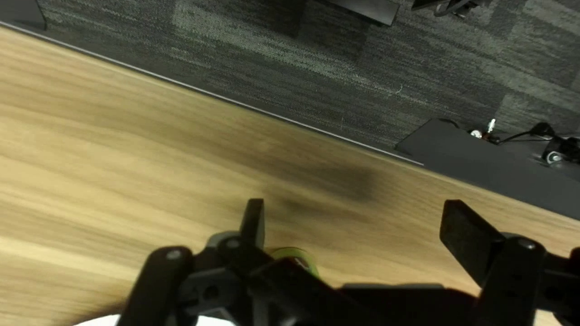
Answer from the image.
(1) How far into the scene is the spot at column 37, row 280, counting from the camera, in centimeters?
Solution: 21 cm
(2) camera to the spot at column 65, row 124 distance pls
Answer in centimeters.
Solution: 18 cm
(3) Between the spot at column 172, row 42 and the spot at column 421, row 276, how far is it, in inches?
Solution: 46 in
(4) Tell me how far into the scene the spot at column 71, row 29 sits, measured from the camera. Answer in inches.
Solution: 44 in
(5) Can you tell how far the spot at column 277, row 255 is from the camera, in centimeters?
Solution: 21 cm
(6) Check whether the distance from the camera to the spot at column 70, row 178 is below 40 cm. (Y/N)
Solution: Y
